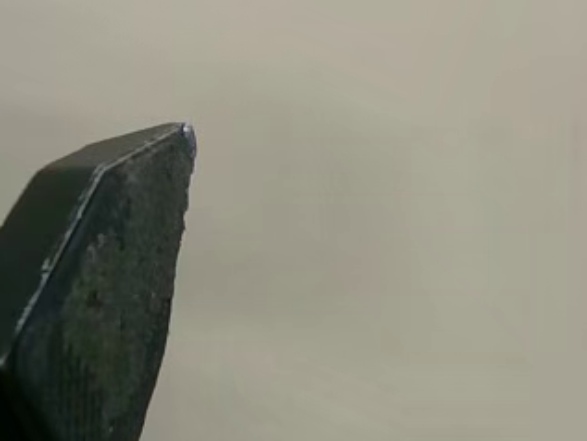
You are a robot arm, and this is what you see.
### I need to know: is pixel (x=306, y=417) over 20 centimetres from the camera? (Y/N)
N

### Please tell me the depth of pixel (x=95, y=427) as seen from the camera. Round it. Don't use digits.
seven centimetres

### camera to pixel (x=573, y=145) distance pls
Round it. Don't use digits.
seventeen centimetres

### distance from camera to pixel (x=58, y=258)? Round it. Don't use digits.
six centimetres

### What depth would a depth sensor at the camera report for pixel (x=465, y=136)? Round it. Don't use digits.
seventeen centimetres

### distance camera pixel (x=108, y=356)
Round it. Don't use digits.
seven centimetres

